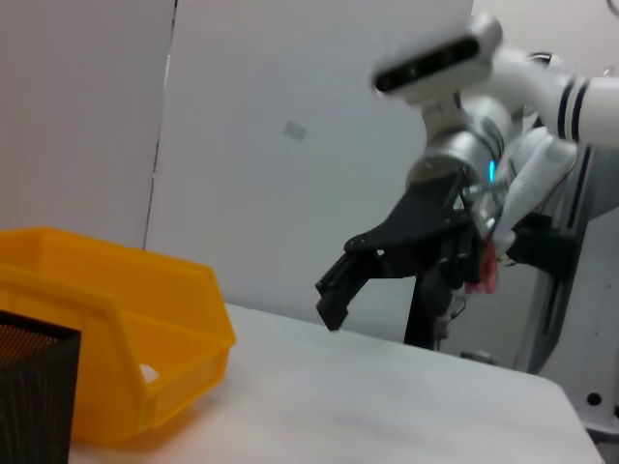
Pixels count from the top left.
is the spot at 215,294 nearer to camera compared to the spot at 346,141

Yes.

Can you tell me whether the spot at 98,158 or the spot at 276,186 is closer to the camera?

The spot at 98,158.

Is distance camera to the spot at 127,114 smaller than 100 centimetres?

Yes.

Could you check if the spot at 72,98 is closer to the camera than 40 centimetres?

No.

From the camera, how far is the spot at 464,375? Round it.

72 centimetres.

